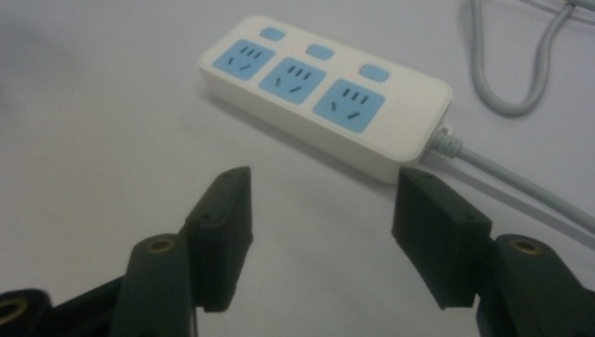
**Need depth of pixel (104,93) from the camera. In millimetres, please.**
around 251 millimetres

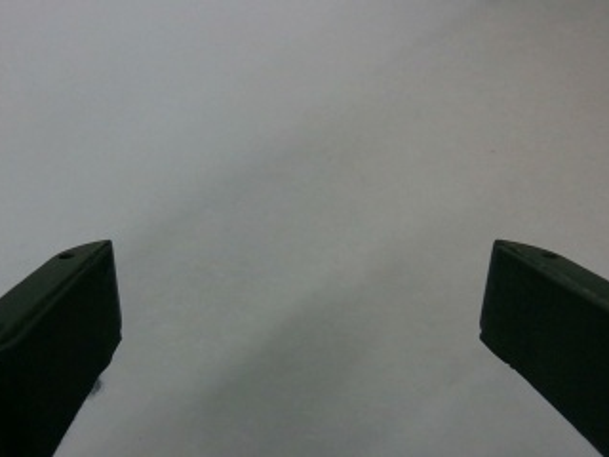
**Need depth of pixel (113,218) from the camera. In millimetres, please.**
around 165 millimetres

